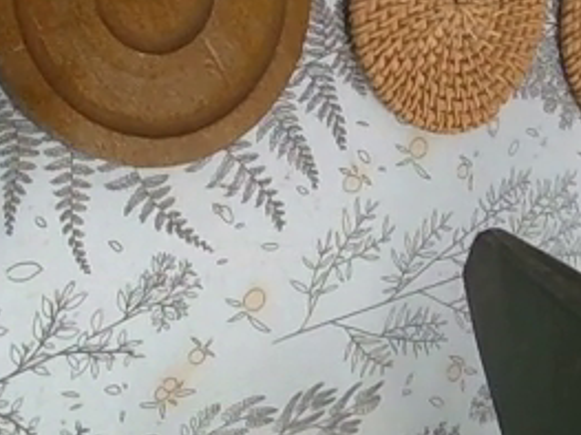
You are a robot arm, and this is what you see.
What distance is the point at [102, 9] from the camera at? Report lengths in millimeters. 245 millimetres
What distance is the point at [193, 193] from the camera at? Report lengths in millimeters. 278 millimetres
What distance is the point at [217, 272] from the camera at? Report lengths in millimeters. 289 millimetres
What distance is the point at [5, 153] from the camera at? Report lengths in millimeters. 241 millimetres
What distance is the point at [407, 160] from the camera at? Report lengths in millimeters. 329 millimetres
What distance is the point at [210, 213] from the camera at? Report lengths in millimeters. 283 millimetres
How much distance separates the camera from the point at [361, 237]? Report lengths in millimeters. 322 millimetres
